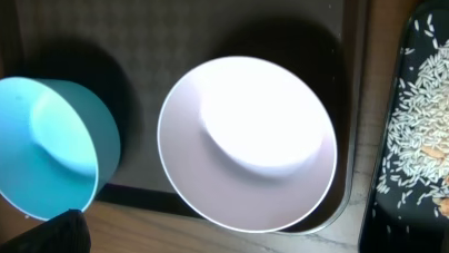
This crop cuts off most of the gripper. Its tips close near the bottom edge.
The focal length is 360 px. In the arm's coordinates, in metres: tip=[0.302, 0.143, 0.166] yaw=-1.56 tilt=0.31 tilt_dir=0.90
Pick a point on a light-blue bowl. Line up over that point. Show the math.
Light-blue bowl: at (46, 132)
Spot straight below the gripper: (318, 109)
Gap right in the picture ≈ -0.248 m
Gap up in the picture ≈ -0.040 m
Picture right, in the arm's axes = (cos(yaw), sin(yaw)) = (cos(-1.56), sin(-1.56)) = (0.011, -1.000)
Picture up, in the arm's axes = (-sin(yaw), cos(yaw)) = (1.000, 0.011)
Move = gap right · picture right + gap up · picture up = -0.248 · (0.011, -1.000) + (-0.040) · (1.000, 0.011) = (-0.043, 0.248) m
New position = tip + move = (0.302, 0.143) + (-0.043, 0.248) = (0.259, 0.391) m
Length of the move = √((-0.043)² + 0.248²) = 0.252 m
Lined up already (within 0.02 m)? 0.252 ≥ 0.02, so no
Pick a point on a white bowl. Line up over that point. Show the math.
White bowl: at (248, 137)
Spot straight below the gripper: (318, 109)
Gap right in the picture ≈ -0.053 m
Gap up in the picture ≈ -0.026 m
Picture right, in the arm's axes = (cos(yaw), sin(yaw)) = (cos(-1.56), sin(-1.56)) = (0.011, -1.000)
Picture up, in the arm's axes = (-sin(yaw), cos(yaw)) = (1.000, 0.011)
Move = gap right · picture right + gap up · picture up = -0.053 · (0.011, -1.000) + (-0.026) · (1.000, 0.011) = (-0.027, 0.053) m
New position = tip + move = (0.302, 0.143) + (-0.027, 0.053) = (0.275, 0.196) m
Length of the move = √((-0.027)² + 0.053²) = 0.059 m
Lined up already (within 0.02 m)? 0.059 ≥ 0.02, so no
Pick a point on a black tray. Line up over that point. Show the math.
Black tray: at (399, 251)
Spot straight below the gripper: (318, 109)
Gap right in the picture ≈ 0.063 m
Gap up in the picture ≈ -0.105 m
Picture right, in the arm's axes = (cos(yaw), sin(yaw)) = (cos(-1.56), sin(-1.56)) = (0.011, -1.000)
Picture up, in the arm's axes = (-sin(yaw), cos(yaw)) = (1.000, 0.011)
Move = gap right · picture right + gap up · picture up = 0.063 · (0.011, -1.000) + (-0.105) · (1.000, 0.011) = (-0.104, -0.064) m
New position = tip + move = (0.302, 0.143) + (-0.104, -0.064) = (0.198, 0.079) m
Length of the move = √((-0.104)² + (-0.064)²) = 0.122 m
Lined up already (within 0.02 m)? 0.122 ≥ 0.02, so no
